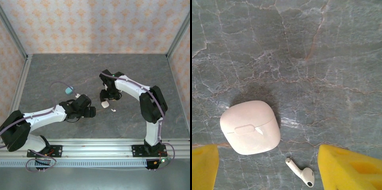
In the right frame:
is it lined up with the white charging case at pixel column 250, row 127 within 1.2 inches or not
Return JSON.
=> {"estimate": true}
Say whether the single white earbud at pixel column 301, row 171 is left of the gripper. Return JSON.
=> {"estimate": false}
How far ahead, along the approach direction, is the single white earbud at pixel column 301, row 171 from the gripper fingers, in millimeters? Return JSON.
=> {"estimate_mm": 34}
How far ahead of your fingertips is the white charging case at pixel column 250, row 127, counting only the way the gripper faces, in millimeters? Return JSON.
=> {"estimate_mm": 25}
